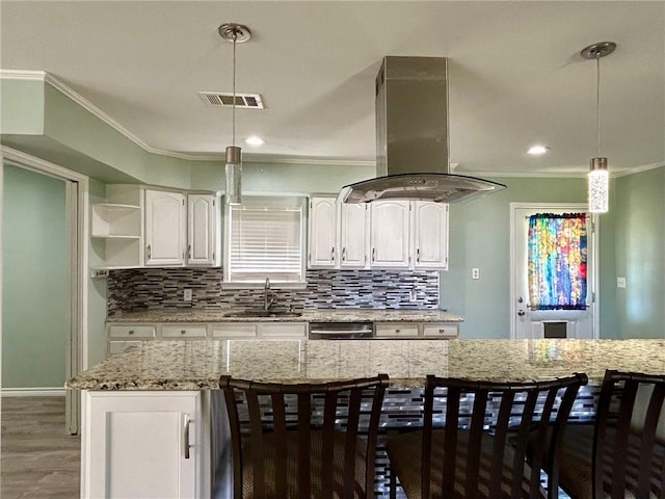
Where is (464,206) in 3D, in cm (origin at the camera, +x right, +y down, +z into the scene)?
(147, -48, 465)

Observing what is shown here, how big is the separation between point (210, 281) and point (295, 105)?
2326 millimetres

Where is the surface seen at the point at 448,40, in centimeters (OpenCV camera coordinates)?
(52, -93, 187)

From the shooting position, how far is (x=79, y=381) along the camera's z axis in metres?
1.46

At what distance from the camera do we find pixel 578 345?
2.15 metres

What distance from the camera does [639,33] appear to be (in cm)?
182

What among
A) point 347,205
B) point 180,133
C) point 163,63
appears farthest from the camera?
point 347,205

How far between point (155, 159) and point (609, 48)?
348 cm

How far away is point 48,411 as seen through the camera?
3832 millimetres

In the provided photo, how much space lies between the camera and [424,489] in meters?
1.37

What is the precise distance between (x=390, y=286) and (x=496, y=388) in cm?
322

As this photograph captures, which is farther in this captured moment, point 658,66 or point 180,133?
point 180,133

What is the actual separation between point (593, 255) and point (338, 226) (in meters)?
2.96

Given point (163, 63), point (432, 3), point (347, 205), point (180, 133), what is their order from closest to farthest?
1. point (432, 3)
2. point (163, 63)
3. point (180, 133)
4. point (347, 205)

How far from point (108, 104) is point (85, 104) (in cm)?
13

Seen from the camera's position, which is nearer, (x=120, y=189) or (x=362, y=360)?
(x=362, y=360)

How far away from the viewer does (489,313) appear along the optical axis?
467cm

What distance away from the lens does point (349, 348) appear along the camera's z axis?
2.05 meters

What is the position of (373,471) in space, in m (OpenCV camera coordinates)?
(0.13, 0.73, 1.38)

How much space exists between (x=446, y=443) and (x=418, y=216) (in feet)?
10.1

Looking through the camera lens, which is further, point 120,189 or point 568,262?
point 568,262

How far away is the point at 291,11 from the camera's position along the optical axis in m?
1.66

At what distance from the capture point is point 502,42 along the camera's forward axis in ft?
6.19
